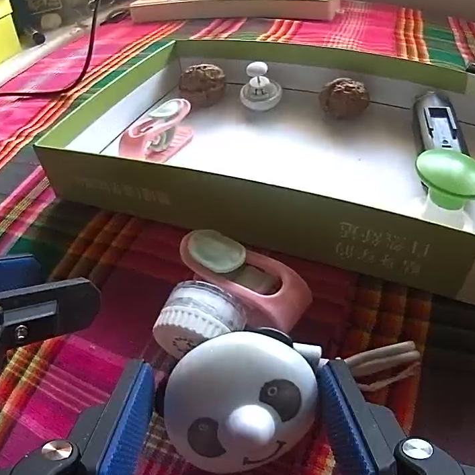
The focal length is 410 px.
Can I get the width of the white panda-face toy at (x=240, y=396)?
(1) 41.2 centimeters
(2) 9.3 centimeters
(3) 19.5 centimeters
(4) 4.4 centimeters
(4) 4.4 centimeters
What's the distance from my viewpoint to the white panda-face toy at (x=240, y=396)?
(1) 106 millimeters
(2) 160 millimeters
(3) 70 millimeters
(1) 106 millimeters
